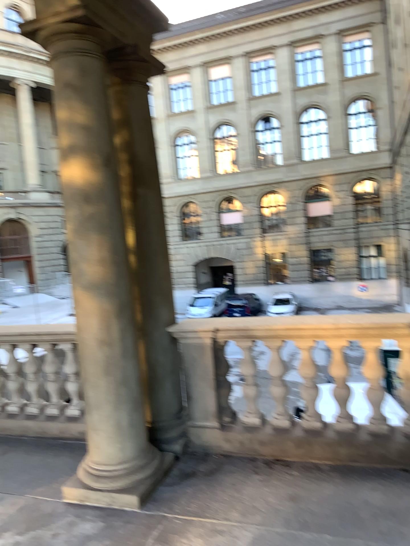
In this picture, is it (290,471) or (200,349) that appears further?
(200,349)

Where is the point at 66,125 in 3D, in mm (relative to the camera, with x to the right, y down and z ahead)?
(-885, -907, 2906)

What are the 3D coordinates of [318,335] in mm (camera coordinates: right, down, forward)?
(805, 480, 3197)

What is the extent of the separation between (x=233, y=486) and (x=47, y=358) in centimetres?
205

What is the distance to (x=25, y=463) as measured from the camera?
11.8 ft

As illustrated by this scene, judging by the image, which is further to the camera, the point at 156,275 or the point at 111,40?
the point at 156,275

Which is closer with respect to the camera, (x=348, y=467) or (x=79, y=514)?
(x=79, y=514)

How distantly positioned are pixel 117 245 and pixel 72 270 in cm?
34

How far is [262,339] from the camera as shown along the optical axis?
11.0ft

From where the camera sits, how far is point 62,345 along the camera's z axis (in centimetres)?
404

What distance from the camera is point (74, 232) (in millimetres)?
2936

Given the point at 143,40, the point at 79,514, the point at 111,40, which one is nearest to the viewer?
the point at 79,514

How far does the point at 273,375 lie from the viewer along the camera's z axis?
134 inches

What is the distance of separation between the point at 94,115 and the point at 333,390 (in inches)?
99.4

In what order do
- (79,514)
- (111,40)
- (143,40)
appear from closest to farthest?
(79,514) → (111,40) → (143,40)

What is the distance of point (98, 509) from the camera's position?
2.86m

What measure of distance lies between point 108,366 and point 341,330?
1.60m

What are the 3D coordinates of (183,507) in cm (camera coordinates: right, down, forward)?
(-13, 149, 279)

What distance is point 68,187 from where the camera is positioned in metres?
2.93

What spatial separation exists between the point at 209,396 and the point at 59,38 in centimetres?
271

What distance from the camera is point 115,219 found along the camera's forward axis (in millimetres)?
3000

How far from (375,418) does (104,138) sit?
106 inches

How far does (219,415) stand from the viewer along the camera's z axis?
358cm
